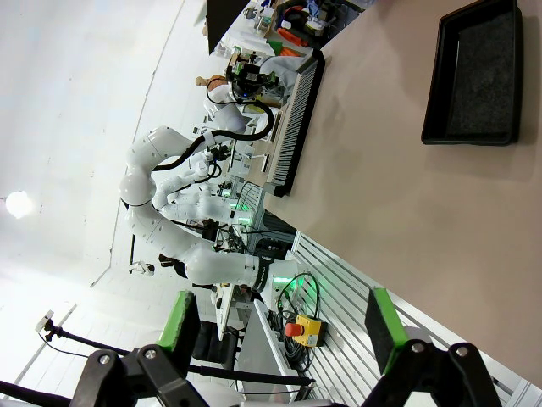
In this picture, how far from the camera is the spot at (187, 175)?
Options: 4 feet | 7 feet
7 feet
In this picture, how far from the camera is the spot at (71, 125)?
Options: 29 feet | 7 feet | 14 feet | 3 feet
14 feet
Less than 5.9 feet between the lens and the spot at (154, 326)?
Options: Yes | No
No
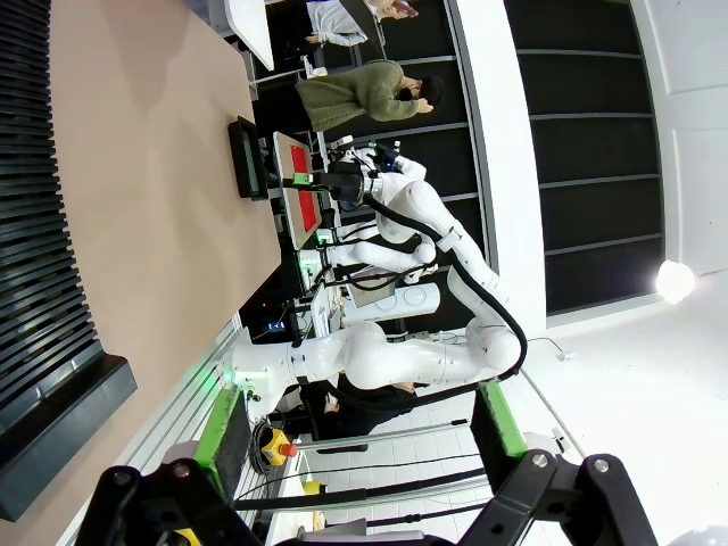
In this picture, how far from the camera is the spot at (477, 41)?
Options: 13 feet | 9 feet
13 feet
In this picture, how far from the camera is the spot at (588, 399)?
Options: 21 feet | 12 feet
12 feet
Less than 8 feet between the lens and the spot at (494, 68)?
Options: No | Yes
No
